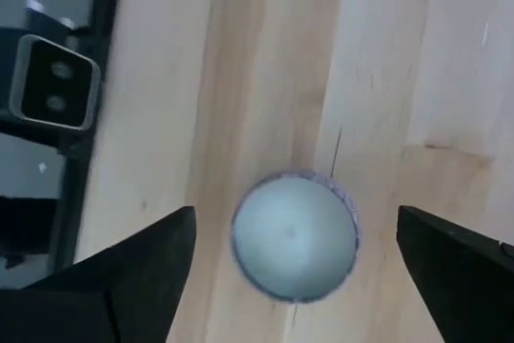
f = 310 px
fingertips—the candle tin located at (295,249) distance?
3.7 centimetres.

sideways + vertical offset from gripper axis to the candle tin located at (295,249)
Left 0.1 centimetres; down 2.7 centimetres.

